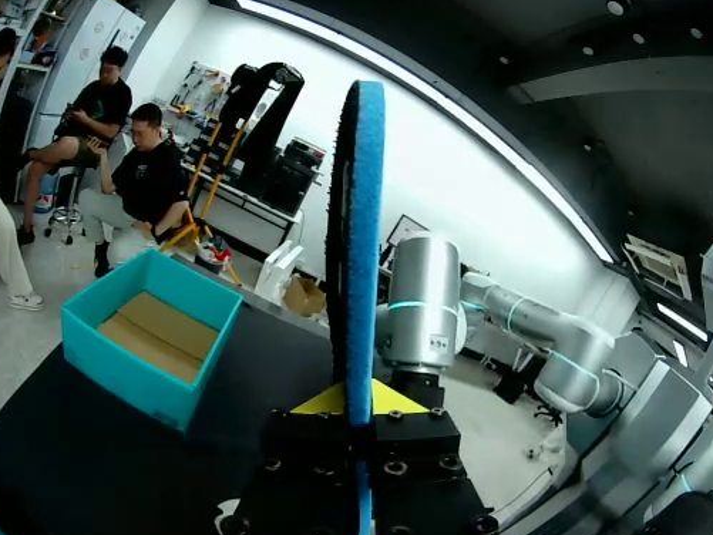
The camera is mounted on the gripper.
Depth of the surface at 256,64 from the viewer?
approximately 8.5 feet
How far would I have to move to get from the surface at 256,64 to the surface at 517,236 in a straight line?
approximately 12.3 feet
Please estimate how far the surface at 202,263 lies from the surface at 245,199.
approximately 3.4 feet
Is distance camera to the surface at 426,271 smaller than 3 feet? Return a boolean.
true
